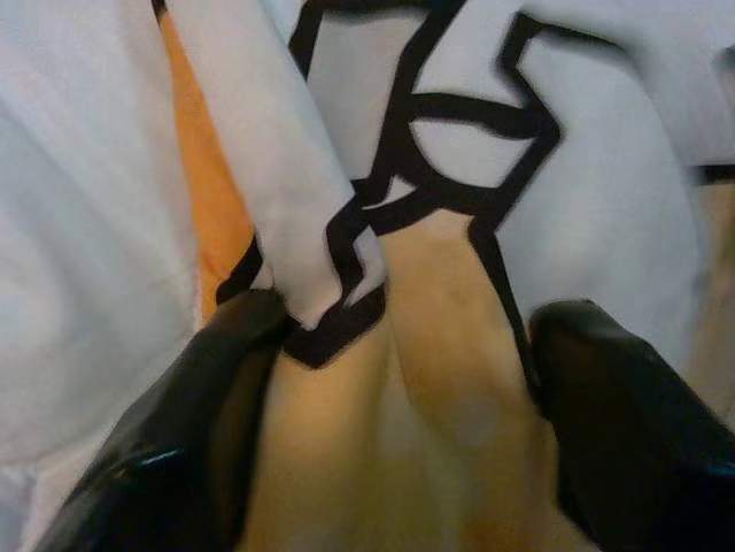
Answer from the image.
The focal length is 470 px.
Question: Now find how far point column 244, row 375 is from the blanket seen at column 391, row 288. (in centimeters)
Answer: That's roughly 3.4 cm.

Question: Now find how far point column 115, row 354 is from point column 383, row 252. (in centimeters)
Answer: That's roughly 6.2 cm.

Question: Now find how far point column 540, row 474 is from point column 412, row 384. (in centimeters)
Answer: That's roughly 3.0 cm.

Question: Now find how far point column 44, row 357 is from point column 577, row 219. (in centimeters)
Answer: That's roughly 11.5 cm.

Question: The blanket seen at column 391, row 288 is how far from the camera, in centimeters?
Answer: Looks like 9.5 cm.

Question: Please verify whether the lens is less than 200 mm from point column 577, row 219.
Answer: yes

